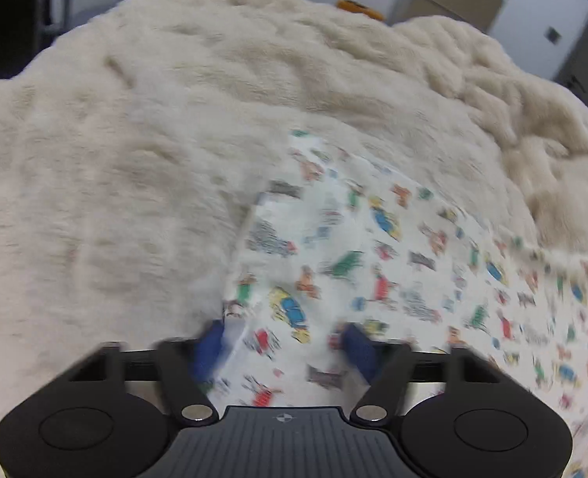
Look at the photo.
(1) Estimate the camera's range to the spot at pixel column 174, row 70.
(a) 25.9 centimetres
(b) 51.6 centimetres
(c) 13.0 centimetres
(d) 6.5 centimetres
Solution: (a) 25.9 centimetres
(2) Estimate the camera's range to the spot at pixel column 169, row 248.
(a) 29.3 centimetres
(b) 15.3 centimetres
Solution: (b) 15.3 centimetres
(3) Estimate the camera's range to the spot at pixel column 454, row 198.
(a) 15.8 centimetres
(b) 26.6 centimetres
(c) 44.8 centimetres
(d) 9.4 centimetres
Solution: (b) 26.6 centimetres
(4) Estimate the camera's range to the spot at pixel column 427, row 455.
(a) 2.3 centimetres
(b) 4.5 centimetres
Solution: (b) 4.5 centimetres
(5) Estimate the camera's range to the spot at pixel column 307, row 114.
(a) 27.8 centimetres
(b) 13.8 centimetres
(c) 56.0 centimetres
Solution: (a) 27.8 centimetres
